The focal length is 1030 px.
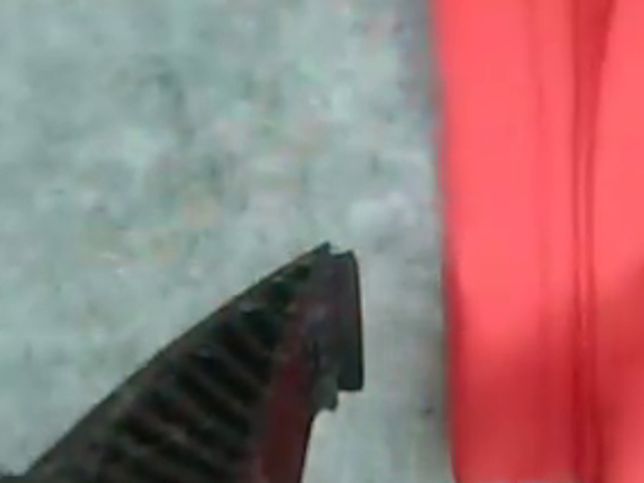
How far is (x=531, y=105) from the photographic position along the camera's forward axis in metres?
0.12

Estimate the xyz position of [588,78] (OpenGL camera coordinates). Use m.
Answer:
(0.031, 0.019, -0.117)

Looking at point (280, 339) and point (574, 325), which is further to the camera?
point (574, 325)

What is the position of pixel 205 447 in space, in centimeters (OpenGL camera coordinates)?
(-1.1, -1.9, -10.0)

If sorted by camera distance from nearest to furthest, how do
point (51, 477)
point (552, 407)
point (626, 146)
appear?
point (51, 477), point (626, 146), point (552, 407)

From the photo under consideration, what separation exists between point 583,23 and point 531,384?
5.3cm

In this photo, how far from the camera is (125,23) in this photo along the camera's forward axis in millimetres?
121

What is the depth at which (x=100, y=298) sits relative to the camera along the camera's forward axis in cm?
14.4

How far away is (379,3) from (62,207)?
50mm

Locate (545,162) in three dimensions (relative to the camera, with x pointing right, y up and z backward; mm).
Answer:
(27, 10, -124)

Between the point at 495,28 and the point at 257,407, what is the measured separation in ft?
0.16

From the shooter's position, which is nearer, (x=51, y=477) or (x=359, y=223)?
(x=51, y=477)

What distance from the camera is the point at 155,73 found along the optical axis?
4.88 inches

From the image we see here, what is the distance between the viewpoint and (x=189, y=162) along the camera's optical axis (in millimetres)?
130

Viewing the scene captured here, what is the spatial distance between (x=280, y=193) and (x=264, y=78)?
0.053ft

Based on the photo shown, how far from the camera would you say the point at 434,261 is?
0.13 meters

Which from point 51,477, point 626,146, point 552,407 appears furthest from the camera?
point 552,407

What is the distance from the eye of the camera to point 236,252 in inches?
5.40

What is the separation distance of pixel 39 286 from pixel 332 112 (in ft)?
0.16

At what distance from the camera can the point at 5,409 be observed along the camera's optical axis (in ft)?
0.52

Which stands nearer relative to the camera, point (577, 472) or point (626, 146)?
point (626, 146)

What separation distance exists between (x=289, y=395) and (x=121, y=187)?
0.129ft

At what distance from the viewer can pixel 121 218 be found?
136 millimetres
